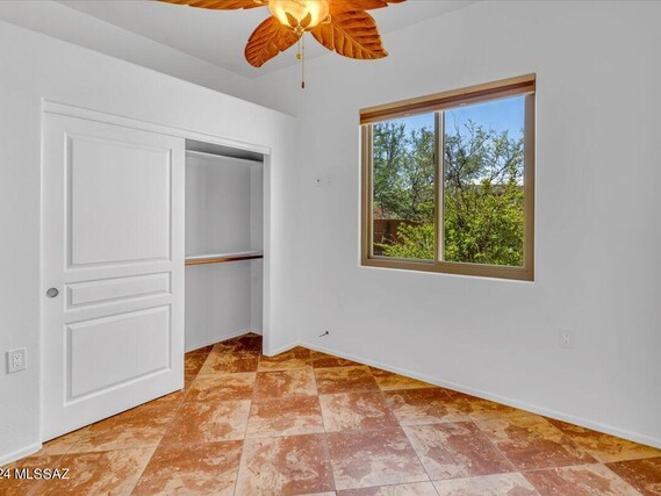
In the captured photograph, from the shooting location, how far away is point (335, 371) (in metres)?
3.23

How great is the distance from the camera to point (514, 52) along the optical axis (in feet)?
8.26

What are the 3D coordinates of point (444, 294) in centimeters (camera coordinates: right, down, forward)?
(88, 36, 290)

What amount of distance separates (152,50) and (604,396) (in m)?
4.31

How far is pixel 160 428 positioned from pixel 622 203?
10.0 feet

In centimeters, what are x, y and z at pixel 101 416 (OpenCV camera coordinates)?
(-145, 107, 243)

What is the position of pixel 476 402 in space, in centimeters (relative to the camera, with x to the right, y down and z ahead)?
(104, 110, 266)

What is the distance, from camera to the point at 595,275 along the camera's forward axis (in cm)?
225

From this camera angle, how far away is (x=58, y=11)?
2.79 meters

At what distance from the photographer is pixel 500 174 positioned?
8.90ft

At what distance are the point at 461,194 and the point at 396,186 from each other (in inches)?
23.7

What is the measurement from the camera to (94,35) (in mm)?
2983

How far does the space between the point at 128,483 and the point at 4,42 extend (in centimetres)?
230

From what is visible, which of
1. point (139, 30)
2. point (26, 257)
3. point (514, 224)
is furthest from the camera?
point (139, 30)

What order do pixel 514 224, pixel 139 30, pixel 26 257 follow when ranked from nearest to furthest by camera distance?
pixel 26 257 → pixel 514 224 → pixel 139 30

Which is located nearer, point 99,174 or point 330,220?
point 99,174

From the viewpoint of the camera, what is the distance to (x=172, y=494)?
1.77m

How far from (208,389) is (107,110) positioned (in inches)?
80.3

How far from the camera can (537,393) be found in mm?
2494

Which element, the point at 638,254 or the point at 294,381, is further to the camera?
the point at 294,381

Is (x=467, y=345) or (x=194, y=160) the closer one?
(x=467, y=345)

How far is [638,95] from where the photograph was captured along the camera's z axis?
6.85 ft

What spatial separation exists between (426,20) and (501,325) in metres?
2.38
